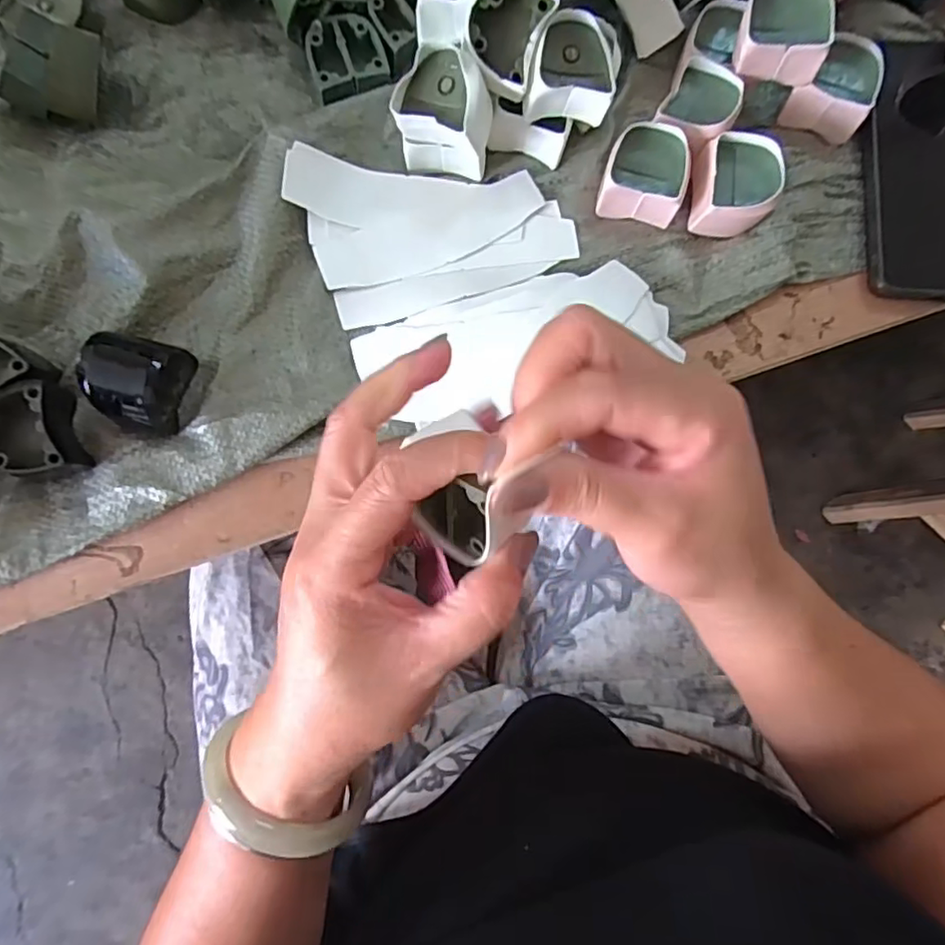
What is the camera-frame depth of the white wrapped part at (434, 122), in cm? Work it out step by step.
Opposite edges: (443, 46), (443, 175)
Real size across the line of sight ≈ 7.1 cm
Size in the image = 175 − 46 = 129 px
Focal length ≈ 600 px
Distance = focal length × real size ÷ size in the image = 600 × 7.1 ÷ 129 = 33.0 cm
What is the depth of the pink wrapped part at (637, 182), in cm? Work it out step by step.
Opposite edges: (662, 122), (637, 222)
Real size across the line of sight ≈ 5.9 cm
Size in the image = √((662 − 637)² + (222 − 122)²) = 103 px
Distance = focal length × real size ÷ size in the image = 600 × 5.9 ÷ 103 = 34.4 cm
